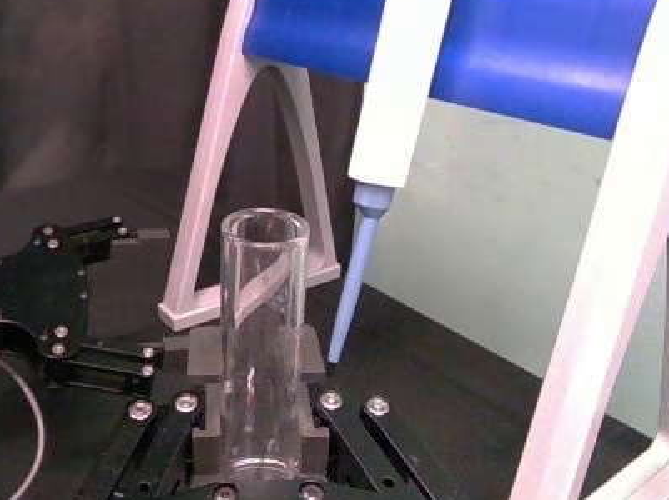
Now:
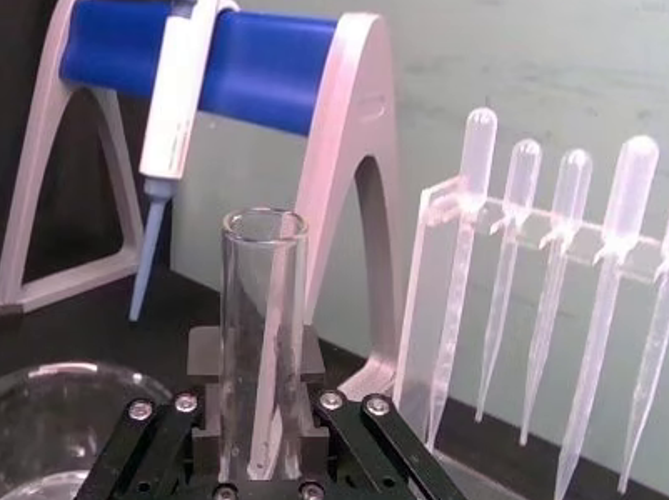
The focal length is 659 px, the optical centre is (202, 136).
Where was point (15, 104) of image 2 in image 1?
[189, 83]
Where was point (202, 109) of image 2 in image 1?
[434, 96]
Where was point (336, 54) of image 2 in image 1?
[666, 16]
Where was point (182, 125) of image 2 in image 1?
[410, 117]
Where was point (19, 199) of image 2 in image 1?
[194, 195]
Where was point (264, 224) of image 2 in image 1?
moved
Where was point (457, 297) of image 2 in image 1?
out of view
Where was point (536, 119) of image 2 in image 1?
out of view
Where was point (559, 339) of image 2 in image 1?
out of view
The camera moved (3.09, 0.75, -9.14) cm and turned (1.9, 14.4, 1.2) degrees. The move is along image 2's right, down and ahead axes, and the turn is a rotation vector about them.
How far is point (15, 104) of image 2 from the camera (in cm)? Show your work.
Match in image 1: (189, 83)
Lens distortion: small
Without the rotation = (189, 83) rotated by (-1.9, -14.4, -1.2) degrees = (18, 106)
Shift in x = 18 − 15 = 3 px, too small to triangulate
Estimated depth ≈ 89.6 cm
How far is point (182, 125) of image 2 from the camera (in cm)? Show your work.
Match in image 1: (410, 117)
Lens distortion: small
Without the rotation = (410, 117) rotated by (-1.9, -14.4, -1.2) degrees = (238, 137)
Shift in x = 238 − 182 = 56 px
Pixels from centre = 238 − 202 = 36 px
Depth = (focal length × move right − pixels from centre × move ahead) ÷ shift = (659 × 3.09 − 36 × (-9.14)) ÷ 56 = (2036.31 − (-329.04)) ÷ 56 = 2365.35 ÷ 56 = 42.2 cm
